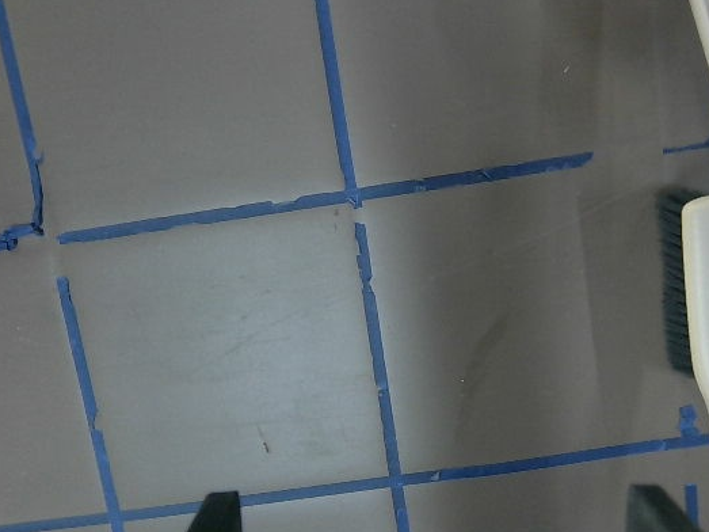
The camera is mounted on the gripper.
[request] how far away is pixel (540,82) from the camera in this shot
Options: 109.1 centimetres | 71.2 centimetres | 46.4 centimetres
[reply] 46.4 centimetres
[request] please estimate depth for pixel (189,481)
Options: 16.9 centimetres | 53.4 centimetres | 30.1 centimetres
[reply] 53.4 centimetres
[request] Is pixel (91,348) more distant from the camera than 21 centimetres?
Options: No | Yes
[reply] Yes
